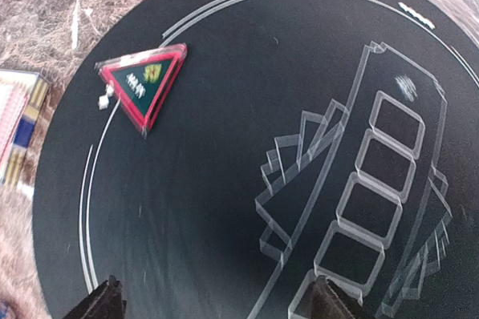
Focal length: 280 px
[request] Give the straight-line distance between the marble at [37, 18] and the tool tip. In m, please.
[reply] About 0.291 meters from the marble at [37, 18].
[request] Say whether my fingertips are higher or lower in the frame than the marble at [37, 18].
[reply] The fingertips are lower in the frame.
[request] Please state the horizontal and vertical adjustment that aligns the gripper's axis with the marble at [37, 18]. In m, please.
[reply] You'd move 0.183 meters to the left and 0.122 meters up.
